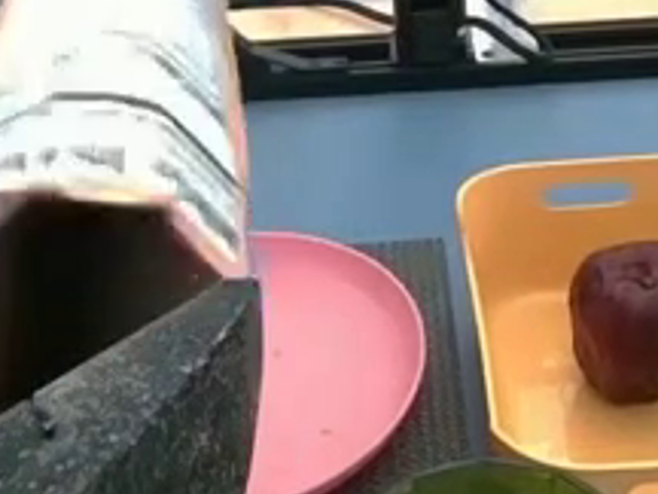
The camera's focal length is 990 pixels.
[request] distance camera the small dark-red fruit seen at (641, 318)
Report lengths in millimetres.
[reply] About 421 mm.
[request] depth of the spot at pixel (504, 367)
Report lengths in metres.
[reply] About 0.495 m.
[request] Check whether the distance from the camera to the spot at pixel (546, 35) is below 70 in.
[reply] Yes.
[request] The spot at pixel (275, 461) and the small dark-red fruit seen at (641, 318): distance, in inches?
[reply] About 6.9 in.
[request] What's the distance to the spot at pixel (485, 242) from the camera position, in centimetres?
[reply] About 51.4 cm.
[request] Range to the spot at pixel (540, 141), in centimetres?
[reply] About 66.6 cm.
